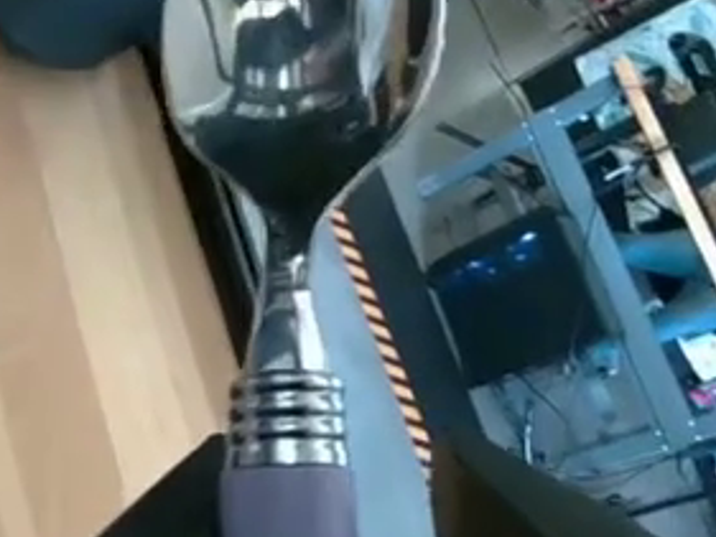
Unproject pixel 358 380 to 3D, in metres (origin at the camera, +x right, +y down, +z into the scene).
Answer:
(-0.007, 0.309, 2.283)

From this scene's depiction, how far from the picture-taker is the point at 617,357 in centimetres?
290.9

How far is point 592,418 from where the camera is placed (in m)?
3.095

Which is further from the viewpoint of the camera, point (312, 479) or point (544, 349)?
point (544, 349)

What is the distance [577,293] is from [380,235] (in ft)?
2.178

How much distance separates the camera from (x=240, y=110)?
0.102m

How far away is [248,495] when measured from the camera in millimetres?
81

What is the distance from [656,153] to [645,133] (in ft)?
0.280

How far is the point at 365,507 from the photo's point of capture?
6.705 feet

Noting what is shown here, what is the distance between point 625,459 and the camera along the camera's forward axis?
3.020m

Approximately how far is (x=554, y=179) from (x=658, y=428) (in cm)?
93.4

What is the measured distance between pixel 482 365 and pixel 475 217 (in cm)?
80.0

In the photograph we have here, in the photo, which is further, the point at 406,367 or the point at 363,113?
the point at 406,367

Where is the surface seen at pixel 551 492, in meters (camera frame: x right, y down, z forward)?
(0.019, 0.022, 0.083)

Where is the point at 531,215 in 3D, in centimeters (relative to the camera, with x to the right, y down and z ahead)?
(58.3, -17.8, 299.4)

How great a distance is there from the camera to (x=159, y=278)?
1.298 ft

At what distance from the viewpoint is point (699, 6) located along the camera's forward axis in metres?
3.873

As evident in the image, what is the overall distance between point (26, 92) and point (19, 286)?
0.346ft

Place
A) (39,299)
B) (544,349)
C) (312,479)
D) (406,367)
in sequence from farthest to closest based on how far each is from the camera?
(544,349), (406,367), (39,299), (312,479)

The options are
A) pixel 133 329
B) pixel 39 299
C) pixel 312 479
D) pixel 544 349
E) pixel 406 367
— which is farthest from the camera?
pixel 544 349

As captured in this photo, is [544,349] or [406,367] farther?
[544,349]

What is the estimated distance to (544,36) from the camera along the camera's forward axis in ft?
17.278

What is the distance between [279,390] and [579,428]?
3.188 meters
